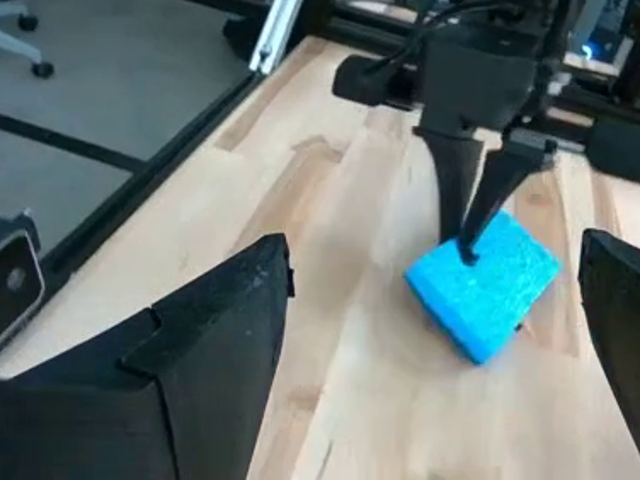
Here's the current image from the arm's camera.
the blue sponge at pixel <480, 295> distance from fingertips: 0.208 m.
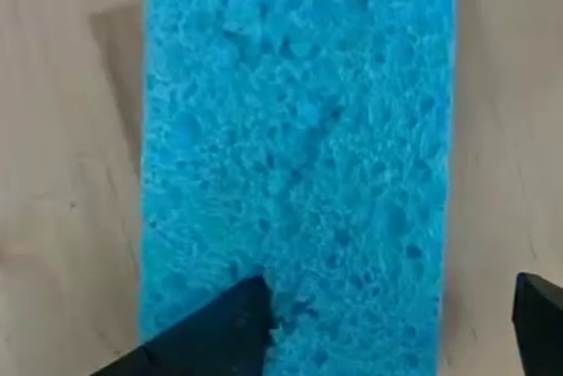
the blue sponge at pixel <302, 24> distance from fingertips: 0.062 m.
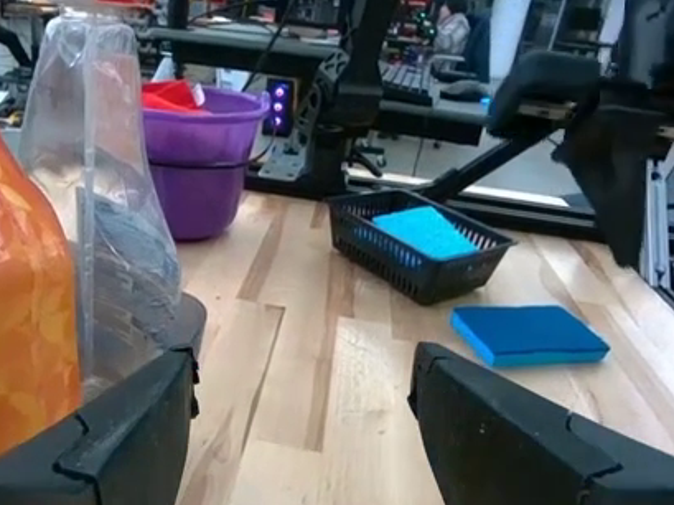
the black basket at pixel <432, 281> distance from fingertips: 0.379 m.
